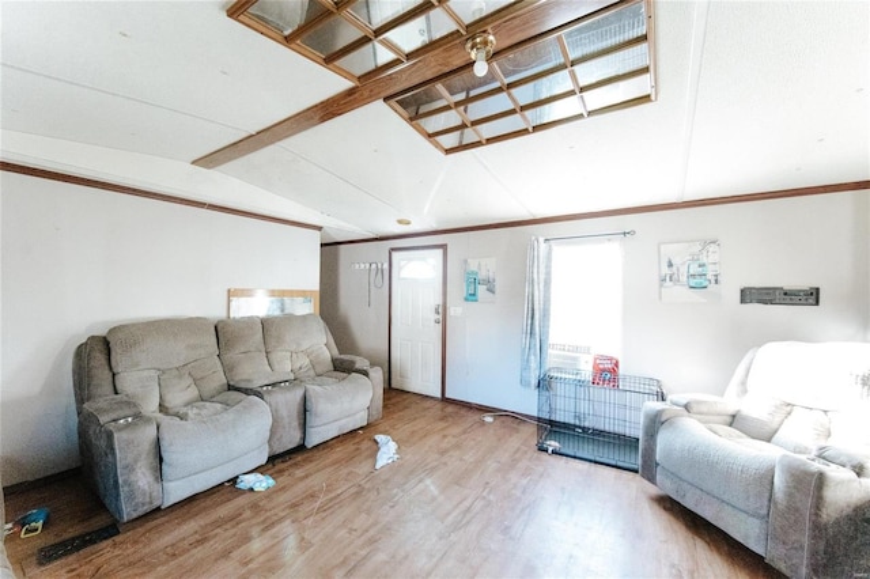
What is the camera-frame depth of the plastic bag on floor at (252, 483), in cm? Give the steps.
Opposite edges: (235, 482), (275, 482)
True span across the line of sight: about 29.2 cm
Span in the image = 275 - 235 = 40 px
Focal length: about 340 px
Depth = focal length * true span / span in the image = 340 * 29.2 / 40 = 248.2 cm
